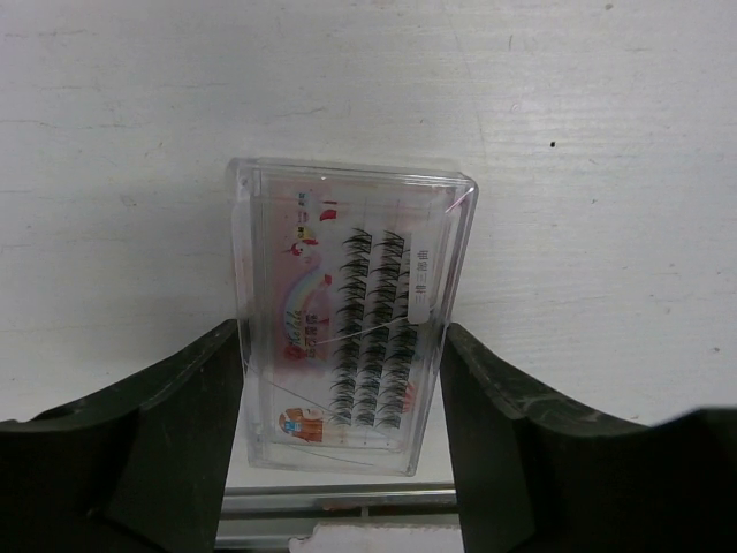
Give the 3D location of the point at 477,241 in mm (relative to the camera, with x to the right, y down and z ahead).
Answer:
(35, -12, 134)

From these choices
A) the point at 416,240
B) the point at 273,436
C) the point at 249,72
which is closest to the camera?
the point at 249,72

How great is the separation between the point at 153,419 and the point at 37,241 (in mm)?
87

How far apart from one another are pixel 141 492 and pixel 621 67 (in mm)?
138

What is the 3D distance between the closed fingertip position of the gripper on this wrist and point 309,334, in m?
0.011

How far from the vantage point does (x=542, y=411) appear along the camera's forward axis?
75mm

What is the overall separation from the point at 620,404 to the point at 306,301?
0.125 metres

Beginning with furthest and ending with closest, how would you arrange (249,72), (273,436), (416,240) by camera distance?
(273,436), (416,240), (249,72)

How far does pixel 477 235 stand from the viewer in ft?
0.435

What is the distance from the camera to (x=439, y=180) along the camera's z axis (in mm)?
124

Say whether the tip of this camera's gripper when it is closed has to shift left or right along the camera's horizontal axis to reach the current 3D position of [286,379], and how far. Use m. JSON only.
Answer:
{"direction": "left", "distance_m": 0.021}

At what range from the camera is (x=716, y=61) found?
0.109 m

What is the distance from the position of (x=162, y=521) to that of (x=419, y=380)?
0.319 feet

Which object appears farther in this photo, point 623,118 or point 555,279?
point 555,279

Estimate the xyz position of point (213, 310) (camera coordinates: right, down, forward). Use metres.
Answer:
(-0.047, 0.010, 0.146)

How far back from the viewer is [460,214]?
0.129 metres

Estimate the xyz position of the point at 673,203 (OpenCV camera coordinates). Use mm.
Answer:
(89, -22, 128)

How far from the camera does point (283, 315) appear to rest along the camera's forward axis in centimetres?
14.6

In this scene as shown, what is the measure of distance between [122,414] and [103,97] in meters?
0.082

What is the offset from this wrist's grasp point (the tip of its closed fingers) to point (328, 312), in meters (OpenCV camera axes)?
(-0.005, -0.007, -0.004)

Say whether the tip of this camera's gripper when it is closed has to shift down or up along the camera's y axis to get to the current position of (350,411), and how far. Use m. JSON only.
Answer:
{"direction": "down", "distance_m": 0.032}

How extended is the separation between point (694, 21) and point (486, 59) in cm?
4.8

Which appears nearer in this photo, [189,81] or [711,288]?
[189,81]

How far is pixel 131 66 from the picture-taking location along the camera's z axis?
0.108 metres

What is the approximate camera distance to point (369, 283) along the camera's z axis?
0.461 ft

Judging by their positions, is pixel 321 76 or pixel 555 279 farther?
pixel 555 279

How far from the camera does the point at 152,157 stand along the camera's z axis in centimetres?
12.0
